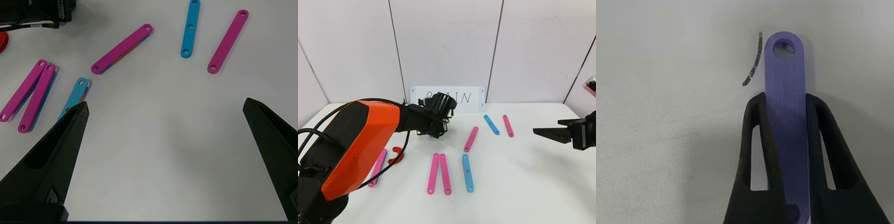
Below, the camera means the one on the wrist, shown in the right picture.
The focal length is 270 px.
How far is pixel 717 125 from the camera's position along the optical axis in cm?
13.1

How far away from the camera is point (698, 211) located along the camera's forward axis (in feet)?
0.42

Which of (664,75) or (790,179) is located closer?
(790,179)

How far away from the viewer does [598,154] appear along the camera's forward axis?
136mm

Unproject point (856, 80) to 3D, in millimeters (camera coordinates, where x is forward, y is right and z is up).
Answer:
(126, 53, 15)

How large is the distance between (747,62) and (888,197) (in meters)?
0.09

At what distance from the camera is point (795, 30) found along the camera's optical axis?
131mm

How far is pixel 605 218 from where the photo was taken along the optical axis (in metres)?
0.13

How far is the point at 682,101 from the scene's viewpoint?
0.13m

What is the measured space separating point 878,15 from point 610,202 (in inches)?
6.16

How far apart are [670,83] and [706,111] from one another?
22 millimetres

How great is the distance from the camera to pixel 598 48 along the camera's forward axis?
14.0 centimetres

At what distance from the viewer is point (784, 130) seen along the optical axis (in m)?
0.12

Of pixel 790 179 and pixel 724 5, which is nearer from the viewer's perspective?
pixel 790 179

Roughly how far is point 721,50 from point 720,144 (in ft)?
0.15

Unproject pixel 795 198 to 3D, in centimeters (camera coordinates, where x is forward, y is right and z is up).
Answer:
(11.5, 2.2, -3.7)

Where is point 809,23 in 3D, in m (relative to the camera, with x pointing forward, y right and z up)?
(0.131, 0.032, 0.043)

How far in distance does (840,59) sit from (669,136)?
0.293 feet

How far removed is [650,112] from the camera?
0.14 metres

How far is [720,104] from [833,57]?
2.30 inches
